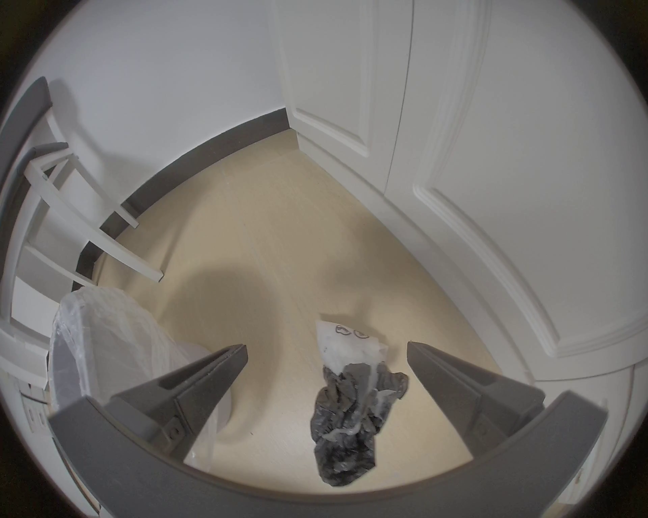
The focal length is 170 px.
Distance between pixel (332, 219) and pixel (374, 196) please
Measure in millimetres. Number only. 105
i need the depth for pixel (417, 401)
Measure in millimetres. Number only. 208
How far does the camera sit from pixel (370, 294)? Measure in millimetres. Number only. 302
